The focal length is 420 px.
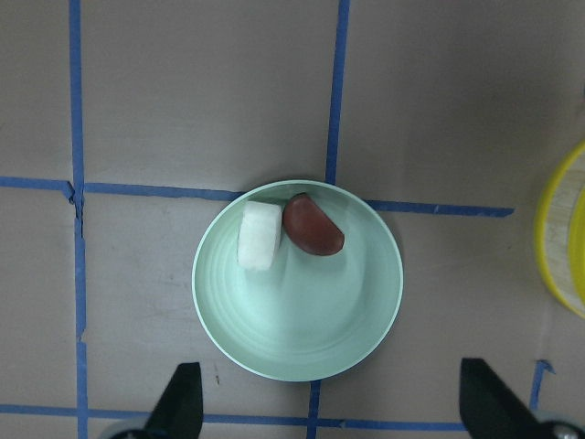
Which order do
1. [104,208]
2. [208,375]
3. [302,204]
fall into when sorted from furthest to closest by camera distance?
1. [208,375]
2. [104,208]
3. [302,204]

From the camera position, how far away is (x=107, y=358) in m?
0.435

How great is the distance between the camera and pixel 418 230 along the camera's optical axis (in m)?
0.425

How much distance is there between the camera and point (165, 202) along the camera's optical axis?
41.1 cm

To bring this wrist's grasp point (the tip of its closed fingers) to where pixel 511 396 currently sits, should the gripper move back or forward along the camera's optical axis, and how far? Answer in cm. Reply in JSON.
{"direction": "back", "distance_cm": 4.0}

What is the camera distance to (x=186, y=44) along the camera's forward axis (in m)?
0.387

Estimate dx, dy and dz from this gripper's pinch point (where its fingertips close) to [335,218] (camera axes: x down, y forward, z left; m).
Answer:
(-0.060, 0.254, -0.028)

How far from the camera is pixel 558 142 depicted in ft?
1.361

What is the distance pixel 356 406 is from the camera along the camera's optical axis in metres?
0.457

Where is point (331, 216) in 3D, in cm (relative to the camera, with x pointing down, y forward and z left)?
(-0.5, 41.4, -3.6)

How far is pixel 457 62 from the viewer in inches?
15.70

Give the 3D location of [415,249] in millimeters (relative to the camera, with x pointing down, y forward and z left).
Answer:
(28, 429, -122)

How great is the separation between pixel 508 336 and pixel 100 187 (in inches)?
17.45

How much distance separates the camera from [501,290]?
1.442 feet

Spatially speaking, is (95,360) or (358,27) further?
(95,360)

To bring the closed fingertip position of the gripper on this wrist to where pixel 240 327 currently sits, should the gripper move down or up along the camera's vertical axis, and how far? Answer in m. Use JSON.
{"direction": "down", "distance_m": 0.047}

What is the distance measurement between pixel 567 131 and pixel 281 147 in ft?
0.916

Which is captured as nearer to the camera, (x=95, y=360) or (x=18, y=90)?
(x=18, y=90)

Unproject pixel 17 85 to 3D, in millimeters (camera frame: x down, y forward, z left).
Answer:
(-124, 387, 254)

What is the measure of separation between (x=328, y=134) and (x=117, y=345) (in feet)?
0.987

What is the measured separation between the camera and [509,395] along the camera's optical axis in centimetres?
12.1

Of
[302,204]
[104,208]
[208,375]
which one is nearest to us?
[302,204]

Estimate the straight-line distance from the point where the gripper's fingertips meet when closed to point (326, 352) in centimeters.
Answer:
27.7

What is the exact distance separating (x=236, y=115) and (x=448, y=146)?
0.677 ft

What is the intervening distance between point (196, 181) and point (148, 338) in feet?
0.557

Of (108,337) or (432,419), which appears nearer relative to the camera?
(108,337)

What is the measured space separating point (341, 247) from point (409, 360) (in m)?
0.160
